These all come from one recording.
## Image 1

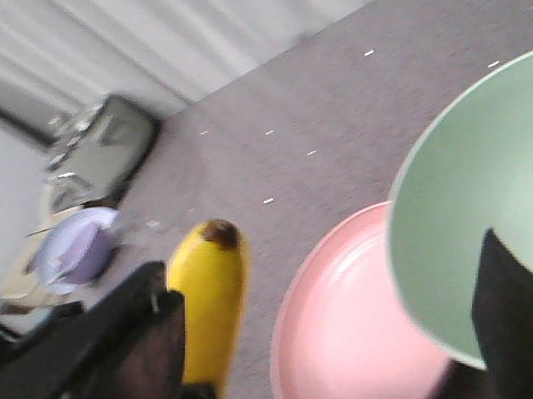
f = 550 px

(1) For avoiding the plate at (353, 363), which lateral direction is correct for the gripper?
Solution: left
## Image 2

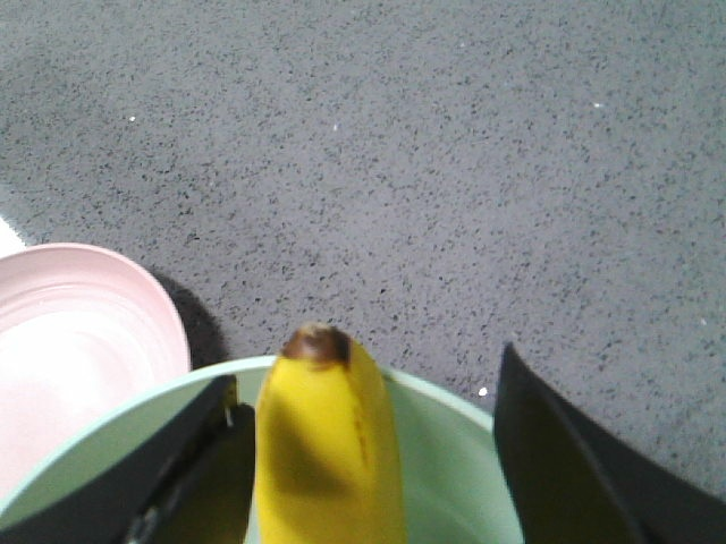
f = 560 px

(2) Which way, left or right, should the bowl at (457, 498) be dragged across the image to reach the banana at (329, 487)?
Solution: left
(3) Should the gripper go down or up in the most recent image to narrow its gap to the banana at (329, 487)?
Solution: down
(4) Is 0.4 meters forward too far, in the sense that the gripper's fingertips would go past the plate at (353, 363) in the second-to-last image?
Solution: Yes
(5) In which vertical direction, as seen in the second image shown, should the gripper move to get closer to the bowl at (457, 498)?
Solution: down
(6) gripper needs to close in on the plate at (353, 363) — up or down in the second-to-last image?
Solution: down
